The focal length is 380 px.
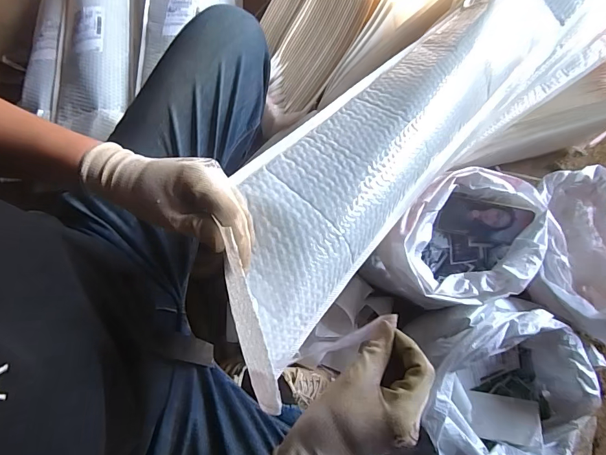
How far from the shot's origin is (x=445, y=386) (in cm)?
65.3

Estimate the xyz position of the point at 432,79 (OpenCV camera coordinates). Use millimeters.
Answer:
(159, -182, 469)

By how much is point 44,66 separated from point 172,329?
2.251 ft

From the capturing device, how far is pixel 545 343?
68.4 centimetres

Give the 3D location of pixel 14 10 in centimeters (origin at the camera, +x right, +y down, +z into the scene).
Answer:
(-75.3, -56.6, 95.5)

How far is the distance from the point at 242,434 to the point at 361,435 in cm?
19.6

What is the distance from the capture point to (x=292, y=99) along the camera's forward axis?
2.459ft

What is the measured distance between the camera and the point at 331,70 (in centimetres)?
77.1

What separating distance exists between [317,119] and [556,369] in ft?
2.010

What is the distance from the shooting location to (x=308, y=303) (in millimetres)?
363

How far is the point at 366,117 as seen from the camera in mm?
443

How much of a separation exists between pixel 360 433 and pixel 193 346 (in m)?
0.248

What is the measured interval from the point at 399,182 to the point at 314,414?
25.3cm

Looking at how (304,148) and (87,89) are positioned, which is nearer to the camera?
(304,148)

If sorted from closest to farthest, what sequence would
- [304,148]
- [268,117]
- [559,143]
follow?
[304,148]
[268,117]
[559,143]

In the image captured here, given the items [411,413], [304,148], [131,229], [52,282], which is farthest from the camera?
[131,229]

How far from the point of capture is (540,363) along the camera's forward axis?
0.698 metres

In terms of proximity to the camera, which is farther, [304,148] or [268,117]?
[268,117]

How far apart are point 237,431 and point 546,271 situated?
624mm

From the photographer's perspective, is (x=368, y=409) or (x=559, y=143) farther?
(x=559, y=143)

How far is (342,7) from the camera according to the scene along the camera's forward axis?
807 millimetres

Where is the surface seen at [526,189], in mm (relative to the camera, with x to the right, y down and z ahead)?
(423, -72, 732)

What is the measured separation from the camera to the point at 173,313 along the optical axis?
464 mm
